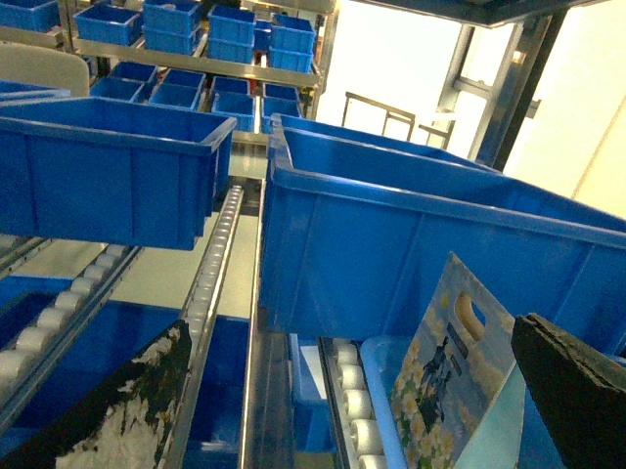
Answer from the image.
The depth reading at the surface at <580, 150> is 1.459 m.
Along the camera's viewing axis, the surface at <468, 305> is 0.291 m out.
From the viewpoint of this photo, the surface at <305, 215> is 0.354 m away.
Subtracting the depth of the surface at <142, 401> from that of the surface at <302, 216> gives 0.279 m.
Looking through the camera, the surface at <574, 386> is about 0.080 m away.
